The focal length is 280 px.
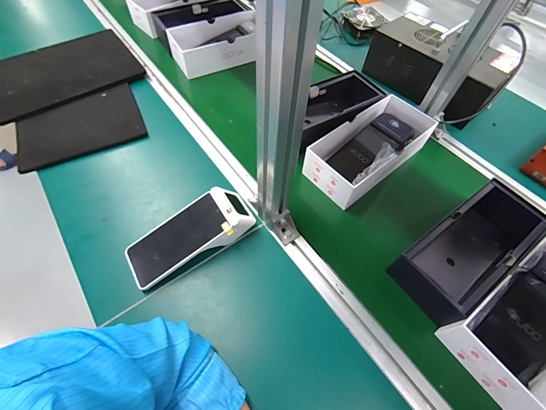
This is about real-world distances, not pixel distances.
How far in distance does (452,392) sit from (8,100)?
41.28 inches

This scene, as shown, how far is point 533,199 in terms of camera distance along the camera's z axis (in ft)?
1.866

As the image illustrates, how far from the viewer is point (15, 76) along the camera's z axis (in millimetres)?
662

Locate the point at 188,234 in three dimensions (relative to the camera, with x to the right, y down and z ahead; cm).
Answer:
(-13.5, 4.6, 45.0)

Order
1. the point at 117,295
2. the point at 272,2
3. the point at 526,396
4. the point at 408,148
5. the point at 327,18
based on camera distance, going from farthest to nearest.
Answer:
the point at 327,18
the point at 408,148
the point at 117,295
the point at 526,396
the point at 272,2

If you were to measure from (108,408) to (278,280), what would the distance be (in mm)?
300

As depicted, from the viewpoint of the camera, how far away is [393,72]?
71.3cm

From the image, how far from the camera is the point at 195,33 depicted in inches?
30.01

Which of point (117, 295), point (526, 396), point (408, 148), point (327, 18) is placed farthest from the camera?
point (327, 18)

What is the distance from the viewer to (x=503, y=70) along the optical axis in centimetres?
61.4

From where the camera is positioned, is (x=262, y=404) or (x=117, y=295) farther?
(x=117, y=295)

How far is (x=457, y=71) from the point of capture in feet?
1.771

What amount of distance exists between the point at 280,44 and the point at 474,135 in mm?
676

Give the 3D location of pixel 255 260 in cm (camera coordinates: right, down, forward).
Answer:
(-3.0, 9.2, 47.2)

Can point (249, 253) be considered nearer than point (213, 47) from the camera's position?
Yes

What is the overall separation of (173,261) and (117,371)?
0.215 m

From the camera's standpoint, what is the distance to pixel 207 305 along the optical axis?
43.1 cm

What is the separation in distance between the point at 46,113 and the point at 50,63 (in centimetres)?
17.7

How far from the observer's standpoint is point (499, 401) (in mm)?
378

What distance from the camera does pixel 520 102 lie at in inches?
25.79

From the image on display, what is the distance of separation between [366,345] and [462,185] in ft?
1.540

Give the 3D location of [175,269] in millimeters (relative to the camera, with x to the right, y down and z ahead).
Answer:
(-150, 100, 435)

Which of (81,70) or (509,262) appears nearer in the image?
(509,262)
